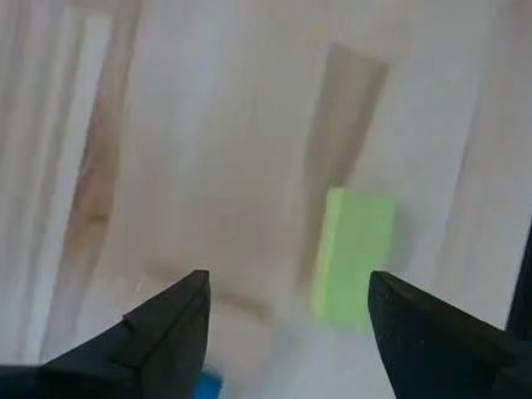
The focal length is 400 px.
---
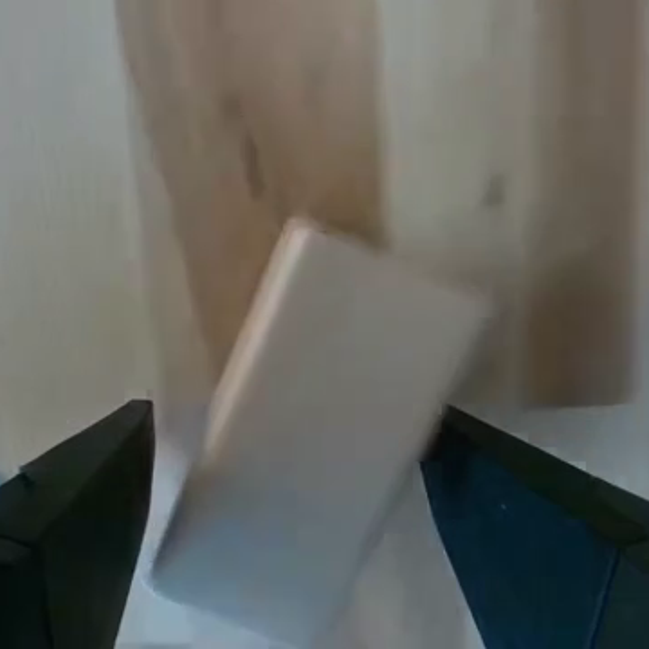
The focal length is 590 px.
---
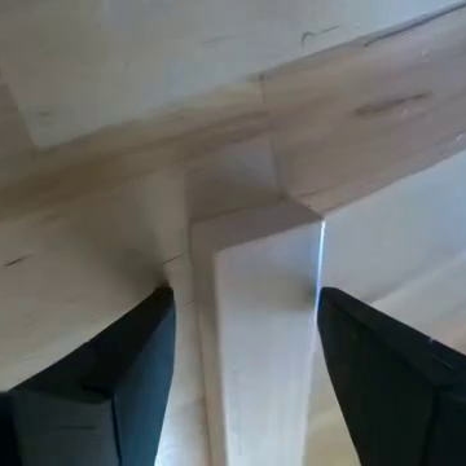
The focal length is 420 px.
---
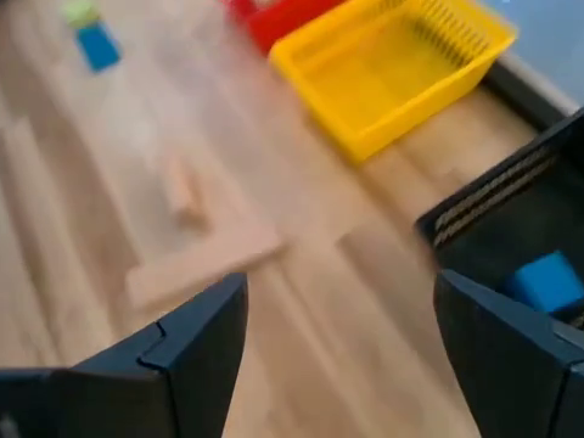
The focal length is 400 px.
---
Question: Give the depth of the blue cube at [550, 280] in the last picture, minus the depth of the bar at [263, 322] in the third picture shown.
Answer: 13.9 cm

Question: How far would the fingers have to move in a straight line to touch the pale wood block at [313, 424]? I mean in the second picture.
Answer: about 2.2 cm

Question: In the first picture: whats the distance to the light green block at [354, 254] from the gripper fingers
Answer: about 9.1 cm

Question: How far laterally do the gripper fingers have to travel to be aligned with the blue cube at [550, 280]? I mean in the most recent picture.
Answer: right 14.0 cm

